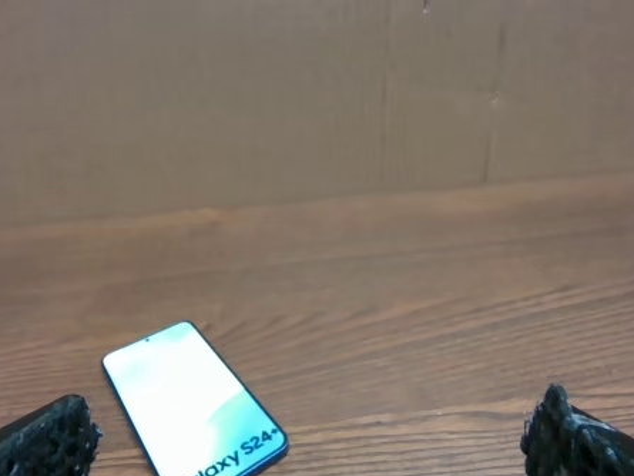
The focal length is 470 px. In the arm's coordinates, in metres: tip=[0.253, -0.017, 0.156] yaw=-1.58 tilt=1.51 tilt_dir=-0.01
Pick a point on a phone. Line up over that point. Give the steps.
Phone: at (211, 435)
Spot straight below the gripper: below the image
Gap right in the image ≈ -0.071 m
Gap up in the image ≈ 0.129 m
Image right, in the arm's axes = (cos(yaw), sin(yaw)) = (cos(-1.58), sin(-1.58)) = (-0.009, -1.000)
Image up, in the arm's axes = (-sin(yaw), cos(yaw)) = (1.000, -0.009)
Move = gap right · image right + gap up · image up = -0.071 · (-0.009, -1.000) + 0.129 · (1.000, -0.009) = (0.130, 0.070) m
Goal = tip + move = (0.253, -0.017) + (0.130, 0.070) = (0.383, 0.053) m
Length of the move = √(0.130² + 0.070²) = 0.148 m
Lined up to begin with (within 0.02 m)? 0.148 ≥ 0.02, so no
